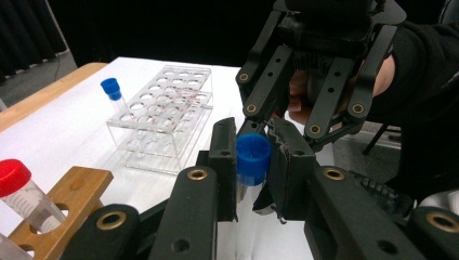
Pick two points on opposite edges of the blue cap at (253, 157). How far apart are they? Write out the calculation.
Real size ≈ 2.0 cm
Opposite edges: (253, 133), (253, 185)
Size in the image = 185 − 133 = 52 px
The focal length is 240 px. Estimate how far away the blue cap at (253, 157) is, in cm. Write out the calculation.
Depth = focal length × real size ÷ size in the image = 240 × 2.0 ÷ 52 = 9.2 cm
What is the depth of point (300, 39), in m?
0.13
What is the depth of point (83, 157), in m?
0.32
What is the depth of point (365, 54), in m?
0.12
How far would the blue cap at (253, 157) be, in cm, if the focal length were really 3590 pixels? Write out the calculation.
Depth = focal length × real size ÷ size in the image = 3590 × 2.0 ÷ 52 = 138.1 cm
